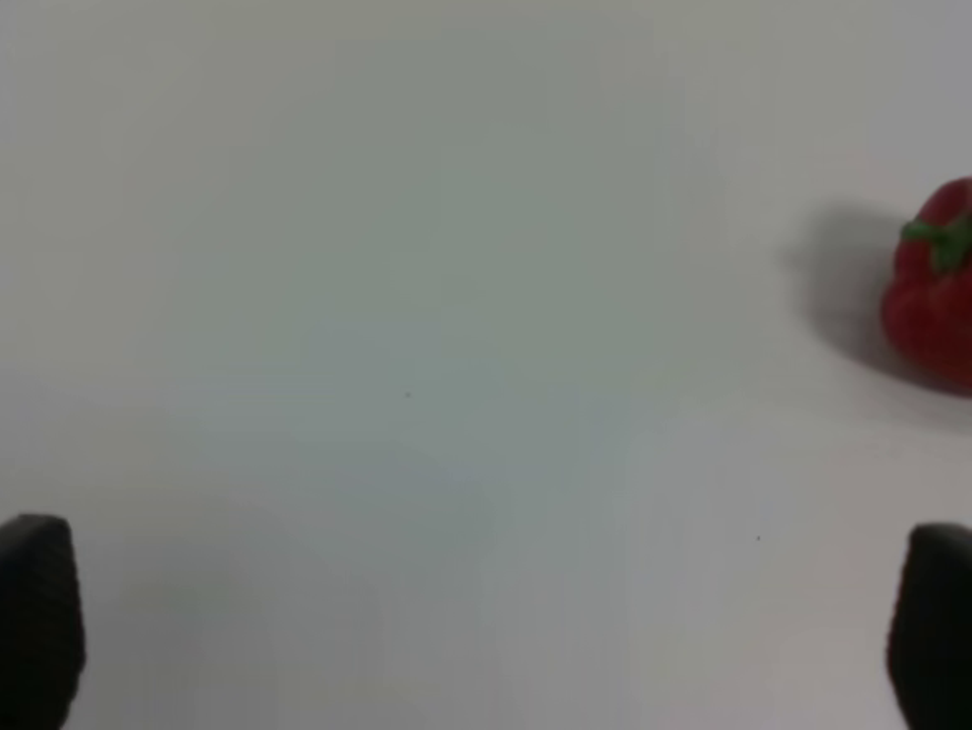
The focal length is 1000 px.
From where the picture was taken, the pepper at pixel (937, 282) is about 0.374 m away.
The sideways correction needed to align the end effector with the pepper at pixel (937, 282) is 0.178 m right.
